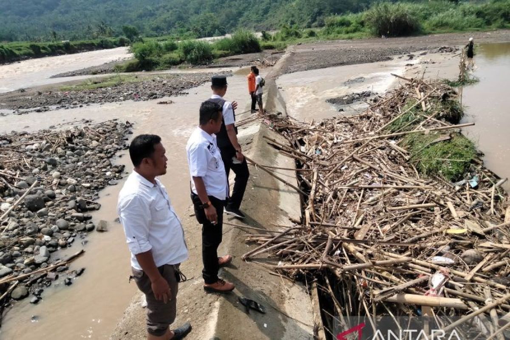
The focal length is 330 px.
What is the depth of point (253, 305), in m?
3.191
